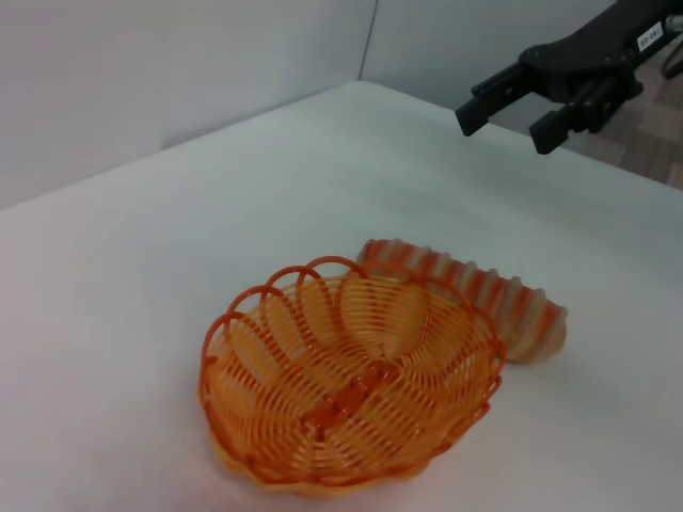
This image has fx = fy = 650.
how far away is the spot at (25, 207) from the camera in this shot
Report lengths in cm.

I'd estimate 44.6 centimetres.

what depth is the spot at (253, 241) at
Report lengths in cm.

Approximately 46.4 centimetres.

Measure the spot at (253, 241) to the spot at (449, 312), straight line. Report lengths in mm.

162 millimetres

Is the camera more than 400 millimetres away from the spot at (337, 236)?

Yep.

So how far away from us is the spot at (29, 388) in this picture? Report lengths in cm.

It's 31.4 centimetres away.

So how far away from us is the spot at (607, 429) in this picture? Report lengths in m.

Depth: 0.363 metres.

